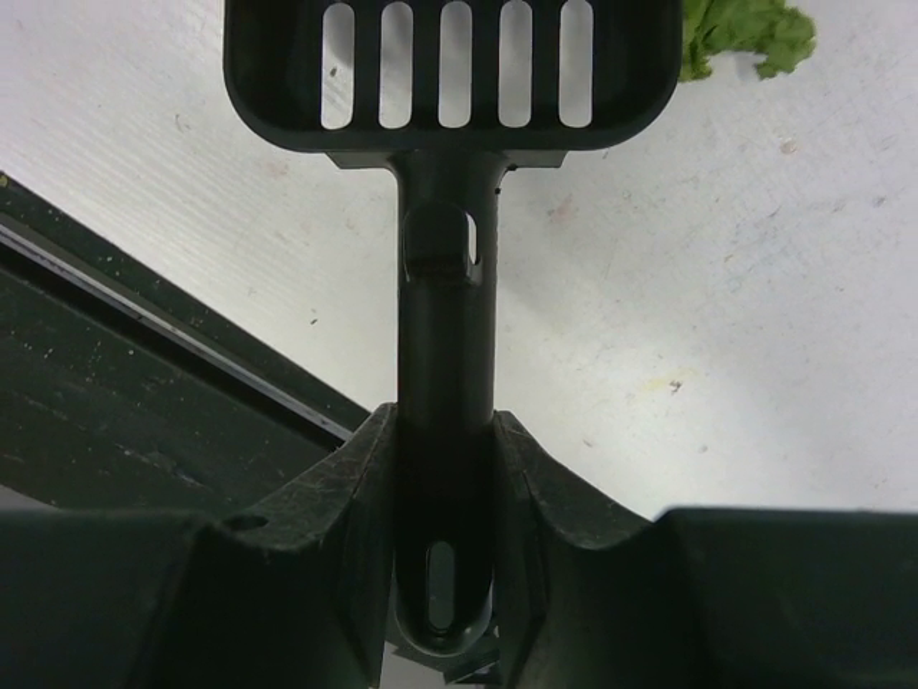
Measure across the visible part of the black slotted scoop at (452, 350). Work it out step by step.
Real span ≈ 11.6 cm
Opposite edges: (452, 128), (452, 653)
Span in pixels = 653 - 128 = 525 px
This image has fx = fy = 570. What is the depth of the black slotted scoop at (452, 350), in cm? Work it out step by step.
Distance = focal length * real span / span in pixels = 570 * 11.6 / 525 = 12.6 cm
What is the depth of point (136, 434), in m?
0.268
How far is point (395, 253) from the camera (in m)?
0.213
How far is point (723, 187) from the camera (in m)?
0.197
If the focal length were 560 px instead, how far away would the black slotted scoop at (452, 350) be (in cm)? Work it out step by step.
Distance = focal length * real span / span in pixels = 560 * 11.6 / 525 = 12.4 cm
